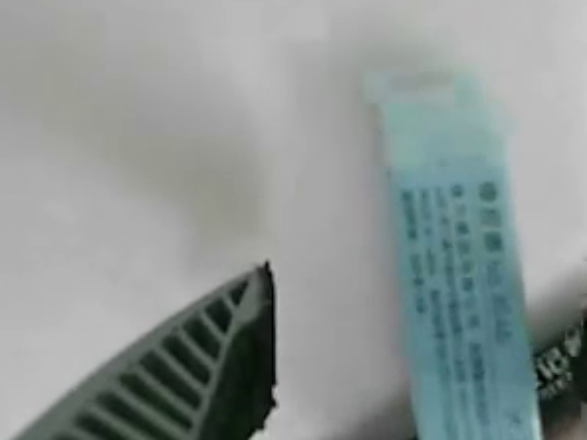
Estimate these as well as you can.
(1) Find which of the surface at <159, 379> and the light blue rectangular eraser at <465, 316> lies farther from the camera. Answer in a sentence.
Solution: Between the surface at <159, 379> and the light blue rectangular eraser at <465, 316>, the object deeper in the scene is the light blue rectangular eraser at <465, 316>.
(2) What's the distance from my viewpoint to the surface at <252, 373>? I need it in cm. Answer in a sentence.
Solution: The camera sees the surface at <252, 373> at a depth of 11.7 cm.
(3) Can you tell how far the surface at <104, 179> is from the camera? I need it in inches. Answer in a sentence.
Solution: The camera sees the surface at <104, 179> at a depth of 5.7 in.
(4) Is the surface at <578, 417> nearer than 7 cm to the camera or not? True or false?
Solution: false
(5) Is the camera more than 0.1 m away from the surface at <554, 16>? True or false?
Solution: true
